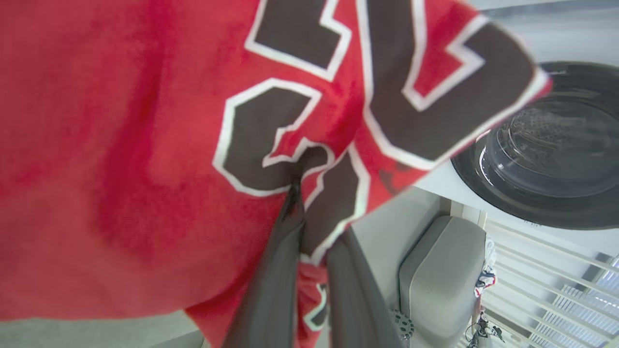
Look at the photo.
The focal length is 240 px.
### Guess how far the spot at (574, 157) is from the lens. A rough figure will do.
18 in.

